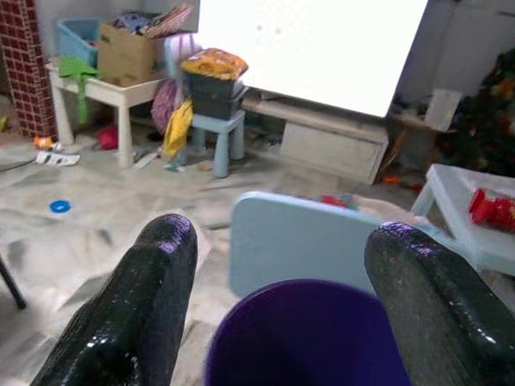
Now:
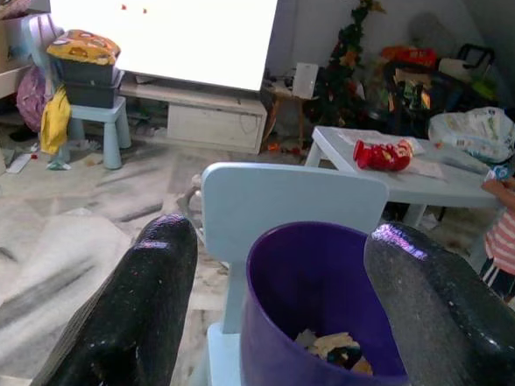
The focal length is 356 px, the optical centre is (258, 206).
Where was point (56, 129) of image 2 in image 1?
[176, 134]
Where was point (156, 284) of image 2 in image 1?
on the gripper
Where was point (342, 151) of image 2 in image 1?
[457, 199]
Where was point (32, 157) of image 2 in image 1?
[157, 156]
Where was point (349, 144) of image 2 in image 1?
[469, 191]
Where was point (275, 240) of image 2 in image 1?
[283, 293]
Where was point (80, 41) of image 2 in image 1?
[211, 58]
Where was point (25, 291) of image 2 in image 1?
[107, 275]
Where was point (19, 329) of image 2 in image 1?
hidden
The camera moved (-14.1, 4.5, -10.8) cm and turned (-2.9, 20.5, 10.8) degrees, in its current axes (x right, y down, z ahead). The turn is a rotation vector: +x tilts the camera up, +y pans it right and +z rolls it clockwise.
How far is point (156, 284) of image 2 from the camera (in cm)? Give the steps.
In image 1: it moves with the camera, so can't triangulate
Depth ≈ 6.8 cm
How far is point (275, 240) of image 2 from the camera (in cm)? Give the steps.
In image 1: (283, 293)
Lens distortion: small
Without the rotation = (283, 293) rotated by (2.9, -20.5, -10.8) degrees = (169, 282)
Shift in x = 169 − 275 = -106 px
Pixels from centre = 169 − 258 = -89 px
Depth = (focal length × move right − pixels from centre × move ahead) ÷ shift = (356 × (-14.1) − (-89) × (-10.8)) ÷ (-106) = (-5019.6 − 961.2) ÷ (-106) = -5980.8 ÷ (-106) = 56.4 cm
